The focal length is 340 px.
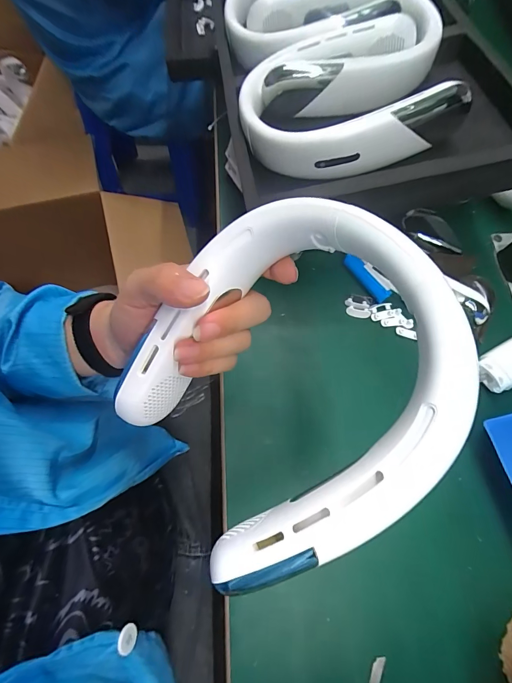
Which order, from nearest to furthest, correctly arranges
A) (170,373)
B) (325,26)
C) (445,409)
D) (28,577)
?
(445,409)
(170,373)
(28,577)
(325,26)

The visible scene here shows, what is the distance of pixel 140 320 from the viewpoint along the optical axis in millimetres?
226

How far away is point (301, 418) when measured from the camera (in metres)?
0.348

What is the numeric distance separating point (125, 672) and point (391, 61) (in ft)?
2.046

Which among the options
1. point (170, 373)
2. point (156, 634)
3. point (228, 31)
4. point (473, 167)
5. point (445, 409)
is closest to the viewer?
point (445, 409)

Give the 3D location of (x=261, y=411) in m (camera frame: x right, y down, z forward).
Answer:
(0.006, 0.073, 0.351)

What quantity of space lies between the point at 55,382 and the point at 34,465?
0.279 ft

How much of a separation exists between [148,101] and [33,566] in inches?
49.40

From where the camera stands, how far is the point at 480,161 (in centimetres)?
29.6

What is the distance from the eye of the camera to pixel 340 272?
407 mm

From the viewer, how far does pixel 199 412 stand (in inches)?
19.10

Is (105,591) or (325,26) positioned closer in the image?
(105,591)

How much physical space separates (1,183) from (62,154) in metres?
0.428

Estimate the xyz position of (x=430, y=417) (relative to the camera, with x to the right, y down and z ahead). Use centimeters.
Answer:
(6.9, 3.0, 13.6)

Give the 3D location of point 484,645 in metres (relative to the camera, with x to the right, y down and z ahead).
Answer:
(0.194, 0.258, 0.293)

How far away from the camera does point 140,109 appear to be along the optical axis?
1.094 metres

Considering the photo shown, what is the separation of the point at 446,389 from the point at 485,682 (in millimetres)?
324

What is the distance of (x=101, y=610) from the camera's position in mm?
272

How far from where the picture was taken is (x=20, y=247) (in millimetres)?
1102

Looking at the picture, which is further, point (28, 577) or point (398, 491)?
point (28, 577)

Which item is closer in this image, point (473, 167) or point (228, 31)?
point (473, 167)

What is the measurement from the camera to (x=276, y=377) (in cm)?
36.9

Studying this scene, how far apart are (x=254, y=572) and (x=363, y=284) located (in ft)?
1.044
